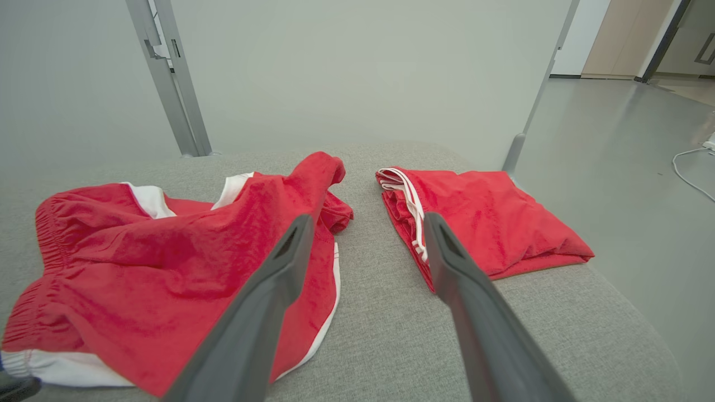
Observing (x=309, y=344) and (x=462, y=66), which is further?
(x=462, y=66)

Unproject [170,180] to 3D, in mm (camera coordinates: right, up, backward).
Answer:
(-248, 26, -363)

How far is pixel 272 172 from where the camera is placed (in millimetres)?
392

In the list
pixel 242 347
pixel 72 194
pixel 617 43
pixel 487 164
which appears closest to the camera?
pixel 242 347

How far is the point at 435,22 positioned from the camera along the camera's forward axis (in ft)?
2.211

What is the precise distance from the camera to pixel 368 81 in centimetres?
71.3

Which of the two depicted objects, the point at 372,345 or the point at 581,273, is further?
the point at 581,273

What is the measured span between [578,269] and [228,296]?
34.6 centimetres

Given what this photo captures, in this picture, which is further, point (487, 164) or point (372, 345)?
point (487, 164)

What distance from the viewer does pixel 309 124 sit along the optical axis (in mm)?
741

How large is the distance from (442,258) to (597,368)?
0.755 ft

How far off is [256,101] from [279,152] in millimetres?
297

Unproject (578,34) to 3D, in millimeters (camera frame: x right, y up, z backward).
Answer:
(2371, 1777, -2859)

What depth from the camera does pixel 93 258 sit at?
21.8 centimetres

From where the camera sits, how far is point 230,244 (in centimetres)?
20.8

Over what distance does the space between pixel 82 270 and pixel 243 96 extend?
55.5 cm

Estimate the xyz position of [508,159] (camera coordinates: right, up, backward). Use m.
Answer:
(0.539, 0.144, -0.984)

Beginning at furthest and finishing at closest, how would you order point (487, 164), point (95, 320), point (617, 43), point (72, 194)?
point (617, 43) > point (487, 164) > point (72, 194) > point (95, 320)

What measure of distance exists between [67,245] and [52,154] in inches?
24.51

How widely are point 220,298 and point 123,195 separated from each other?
176 millimetres

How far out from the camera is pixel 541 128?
1888 mm

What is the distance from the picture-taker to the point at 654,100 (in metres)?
2.592

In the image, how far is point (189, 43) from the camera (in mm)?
577
